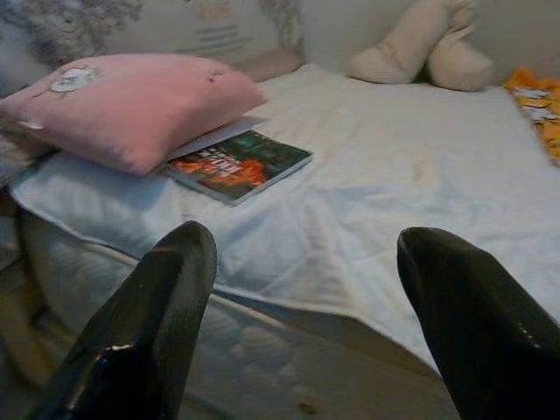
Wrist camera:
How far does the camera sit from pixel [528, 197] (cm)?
The depth is 52.1 cm.
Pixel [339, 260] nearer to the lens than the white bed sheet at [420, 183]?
yes
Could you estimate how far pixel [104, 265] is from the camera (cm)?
50.8 cm from the camera.
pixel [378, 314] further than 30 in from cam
no
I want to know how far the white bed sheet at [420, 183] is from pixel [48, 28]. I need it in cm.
About 67.0 cm, straight-line.
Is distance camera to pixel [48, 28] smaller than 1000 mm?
yes
